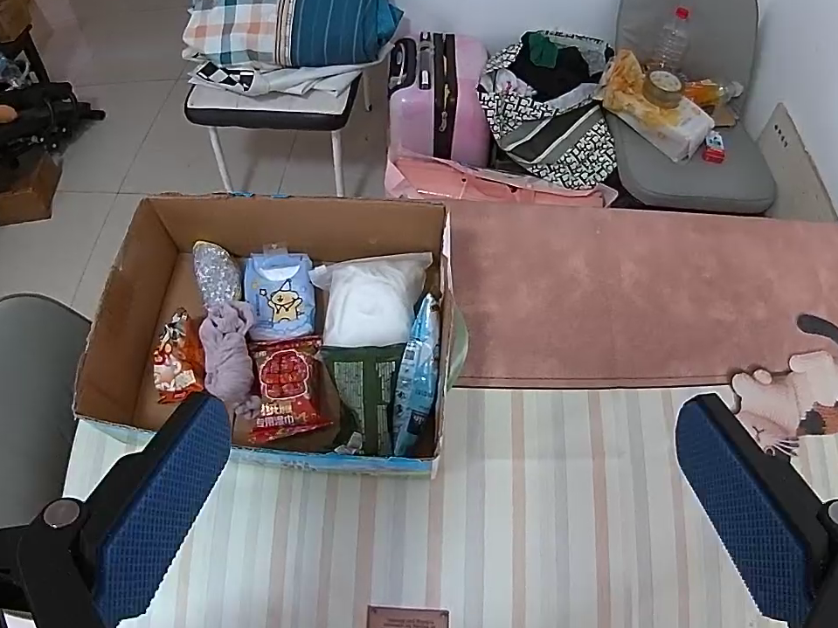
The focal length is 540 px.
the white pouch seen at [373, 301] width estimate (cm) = 9.3
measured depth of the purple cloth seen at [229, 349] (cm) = 47.4
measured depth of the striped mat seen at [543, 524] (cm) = 45.8
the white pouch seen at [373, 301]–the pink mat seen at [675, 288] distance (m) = 0.361
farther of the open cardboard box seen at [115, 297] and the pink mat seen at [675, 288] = pink mat
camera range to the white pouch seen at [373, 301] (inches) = 20.2
